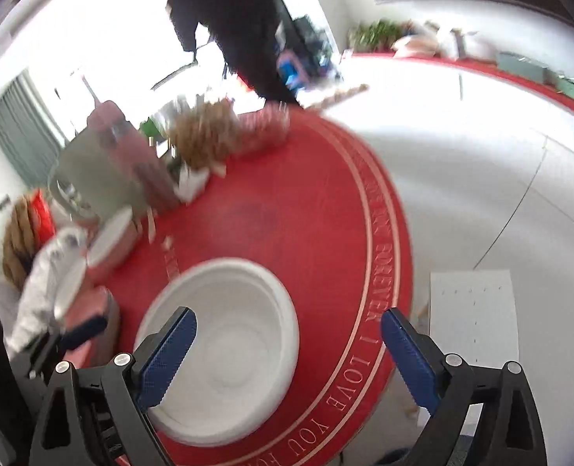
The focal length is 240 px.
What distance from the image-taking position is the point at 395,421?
0.305 m

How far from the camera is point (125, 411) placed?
39mm

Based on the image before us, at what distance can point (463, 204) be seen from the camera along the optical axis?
2.127 ft

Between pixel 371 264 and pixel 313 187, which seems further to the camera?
pixel 313 187

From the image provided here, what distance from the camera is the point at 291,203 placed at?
0.887 feet

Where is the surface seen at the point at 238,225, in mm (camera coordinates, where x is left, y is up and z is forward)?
(57, 8, 280)

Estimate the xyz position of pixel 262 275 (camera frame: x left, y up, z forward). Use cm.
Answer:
(1.6, -2.8, 15.5)

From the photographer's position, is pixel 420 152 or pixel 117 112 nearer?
pixel 117 112

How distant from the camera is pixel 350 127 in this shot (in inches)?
49.90

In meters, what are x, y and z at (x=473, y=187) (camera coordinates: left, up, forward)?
(-0.681, 0.174, 0.675)

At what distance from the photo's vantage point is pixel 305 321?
17.1 centimetres

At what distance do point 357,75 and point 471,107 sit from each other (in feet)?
3.291

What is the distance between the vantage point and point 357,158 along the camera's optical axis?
0.923 ft

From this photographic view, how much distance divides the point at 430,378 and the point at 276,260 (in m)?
0.175

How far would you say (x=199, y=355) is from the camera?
168 millimetres

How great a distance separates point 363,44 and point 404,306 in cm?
200.6

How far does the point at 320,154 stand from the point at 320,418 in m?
0.305

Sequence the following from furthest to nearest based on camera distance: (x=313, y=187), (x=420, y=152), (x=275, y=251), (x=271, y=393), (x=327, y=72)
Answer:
(x=327, y=72), (x=420, y=152), (x=313, y=187), (x=275, y=251), (x=271, y=393)

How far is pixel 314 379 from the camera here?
0.453 feet

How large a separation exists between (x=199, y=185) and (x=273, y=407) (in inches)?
13.61

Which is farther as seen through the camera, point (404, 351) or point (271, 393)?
point (271, 393)

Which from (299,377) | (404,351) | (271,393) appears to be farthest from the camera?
(299,377)

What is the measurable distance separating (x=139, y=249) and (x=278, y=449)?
1.186ft
